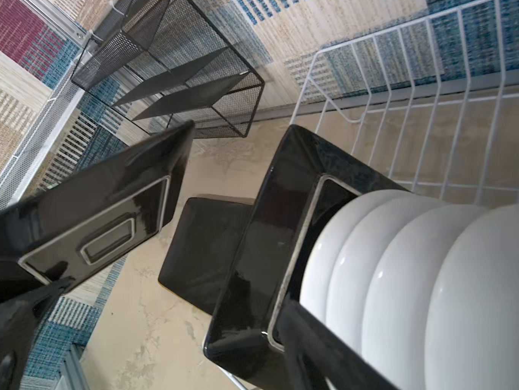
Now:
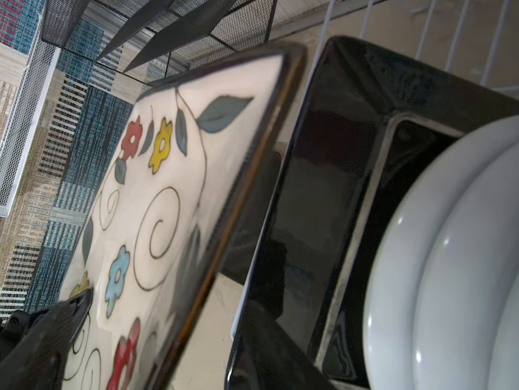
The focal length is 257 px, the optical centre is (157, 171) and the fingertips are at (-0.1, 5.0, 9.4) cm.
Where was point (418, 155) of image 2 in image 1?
[336, 202]
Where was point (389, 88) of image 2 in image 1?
[323, 160]
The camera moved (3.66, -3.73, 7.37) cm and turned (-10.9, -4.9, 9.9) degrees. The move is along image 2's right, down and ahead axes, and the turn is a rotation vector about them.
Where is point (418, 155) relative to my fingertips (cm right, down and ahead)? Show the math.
In image 1: (336, 202)
Lens distortion: small
Without the rotation = (336, 202) rotated by (10.9, 4.9, -9.9) degrees = (371, 118)
Disparity in x = 371 - 418 = -47 px
Pixels from centre = 371 - 157 = 214 px
Depth = (focal length * move right - pixels from centre * move ahead) / disparity = (257 * 3.66 - 214 * 7.37) / (-47) = (940.62 - 1577.18) / (-47) = -636.56 / (-47) = 13.5 cm
Right of the camera = (x - centre x) * depth / focal length = (418 - 157) * 13.5 / 257 = 13.7 cm
Down from the camera = (y - centre y) * depth / focal length = (155 - 171) * 13.5 / 257 = -0.8 cm
Offset = (right, down, depth) - fingertips = (13.7, -0.8, 13.5) - (-0.1, 5.0, 9.4) = (13.8, -5.8, 4.1) cm
Would the fingertips close on that exact spot? no
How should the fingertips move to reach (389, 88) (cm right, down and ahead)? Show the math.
In image 1: (323, 160)
Lens distortion: small
Without the rotation = (323, 160) rotated by (10.9, 4.9, -9.9) degrees = (354, 74)
Disparity in x = 354 - 389 = -35 px
Pixels from centre = 354 - 157 = 197 px
Depth = (focal length * move right - pixels from centre * move ahead) / disparity = (257 * 3.66 - 197 * 7.37) / (-35) = (940.62 - 1451.89) / (-35) = -511.27 / (-35) = 14.6 cm
Right of the camera: about 13.3 cm
Down from the camera: about -4.4 cm
Offset = (right, down, depth) - fingertips = (13.3, -4.4, 14.6) - (-0.1, 5.0, 9.4) = (13.4, -9.4, 5.2) cm
Would the fingertips close on that exact spot? no
